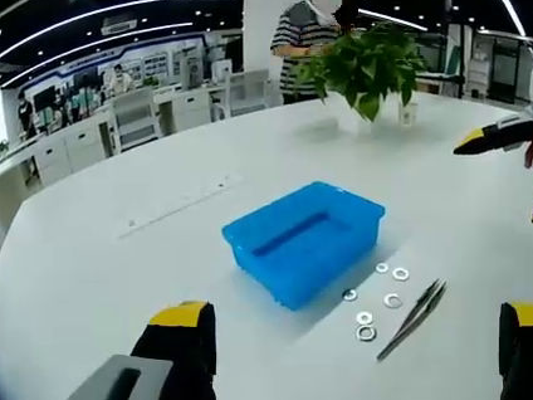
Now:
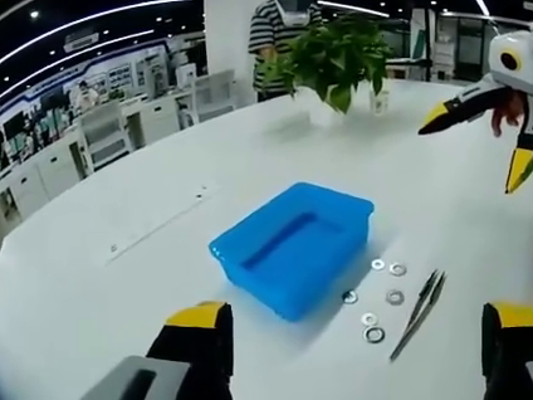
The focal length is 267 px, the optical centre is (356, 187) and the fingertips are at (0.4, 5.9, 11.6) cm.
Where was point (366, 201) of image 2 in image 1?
[378, 205]
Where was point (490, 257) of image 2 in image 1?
[496, 273]
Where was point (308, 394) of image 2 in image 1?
[295, 381]
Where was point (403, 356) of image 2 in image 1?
[392, 358]
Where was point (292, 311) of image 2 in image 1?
[293, 301]
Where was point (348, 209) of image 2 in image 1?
[360, 211]
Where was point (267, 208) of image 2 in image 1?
[282, 201]
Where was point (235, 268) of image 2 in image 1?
[245, 254]
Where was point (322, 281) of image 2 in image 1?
[326, 276]
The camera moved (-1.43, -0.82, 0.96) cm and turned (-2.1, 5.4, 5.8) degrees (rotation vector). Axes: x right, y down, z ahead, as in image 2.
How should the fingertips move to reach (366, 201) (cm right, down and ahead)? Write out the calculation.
Same point in image 1: (378, 205)
Lens distortion: small
Corrected for the turn = (378, 205) rotated by (2.1, -5.4, -5.8) degrees = (354, 194)
Shift in x = 354 - 366 = -12 px
Pixels from centre = 354 - 356 = -2 px
Depth = (focal length * move right - pixels from centre * move ahead) / shift = (267 * (-1.43) - (-2) * 0.96) / (-12) = (-381.81 - (-1.92)) / (-12) = -379.89 / (-12) = 31.7 cm
Right of the camera = (x - centre x) * depth / focal length = (366 - 356) * 31.7 / 267 = 1.2 cm
Down from the camera = (y - centre y) * depth / focal length = (201 - 187) * 31.7 / 267 = 1.7 cm
From the fingertips = (right, down, depth) - fingertips = (1.2, 1.7, 31.7) - (0.4, 5.9, 11.6) = (0.8, -4.2, 20.1) cm
Between the fingers? no
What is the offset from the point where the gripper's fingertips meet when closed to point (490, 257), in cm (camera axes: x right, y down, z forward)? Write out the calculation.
Same point in image 1: (496, 273)
Lens distortion: too large to triangulate
Depth ~ 30.1 cm
Right of the camera ~ 17.1 cm
Down from the camera ~ 8.9 cm
From the fingertips = (right, down, depth) - fingertips = (17.1, 8.9, 30.1) - (0.4, 5.9, 11.6) = (16.7, 3.0, 18.5) cm
Between the fingers? no
